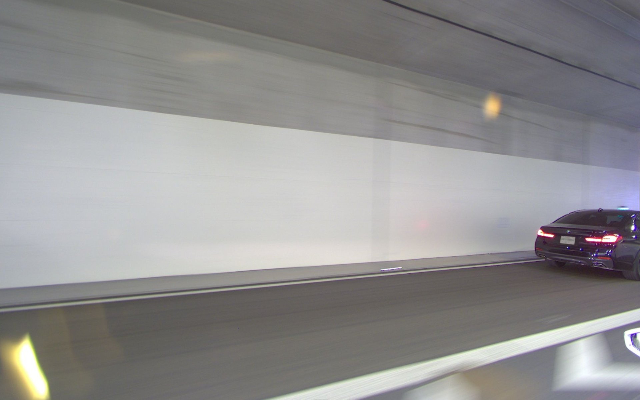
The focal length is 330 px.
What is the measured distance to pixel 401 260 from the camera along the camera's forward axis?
28.5ft

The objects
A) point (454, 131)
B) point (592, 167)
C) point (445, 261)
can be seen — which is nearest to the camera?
point (445, 261)

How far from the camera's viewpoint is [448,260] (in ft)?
28.8

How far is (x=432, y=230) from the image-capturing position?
919cm

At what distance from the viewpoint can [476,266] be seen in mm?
8212

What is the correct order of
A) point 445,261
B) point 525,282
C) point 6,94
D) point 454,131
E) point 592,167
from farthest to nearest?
point 592,167, point 454,131, point 445,261, point 525,282, point 6,94

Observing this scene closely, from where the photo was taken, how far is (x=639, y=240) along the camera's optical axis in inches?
275

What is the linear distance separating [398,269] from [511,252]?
16.6ft

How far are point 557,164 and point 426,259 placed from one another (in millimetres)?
7062

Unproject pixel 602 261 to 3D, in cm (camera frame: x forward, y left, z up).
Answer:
(648, -554, -112)

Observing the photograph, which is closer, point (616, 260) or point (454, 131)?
point (616, 260)

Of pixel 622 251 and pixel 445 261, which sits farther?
pixel 445 261

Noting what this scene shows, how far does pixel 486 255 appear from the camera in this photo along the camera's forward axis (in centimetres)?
968

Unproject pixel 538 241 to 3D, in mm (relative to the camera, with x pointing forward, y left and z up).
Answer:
(7295, -4802, -831)

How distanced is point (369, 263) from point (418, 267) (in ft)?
3.86

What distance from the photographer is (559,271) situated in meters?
7.71

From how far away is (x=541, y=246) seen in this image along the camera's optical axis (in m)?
7.25

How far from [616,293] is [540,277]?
4.13 ft

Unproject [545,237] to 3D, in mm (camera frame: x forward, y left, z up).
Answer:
(7230, -4905, -749)

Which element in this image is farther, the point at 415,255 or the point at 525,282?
the point at 415,255

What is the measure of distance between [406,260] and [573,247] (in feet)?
11.7

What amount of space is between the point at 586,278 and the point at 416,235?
369 cm

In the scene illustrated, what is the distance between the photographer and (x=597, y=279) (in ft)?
22.5
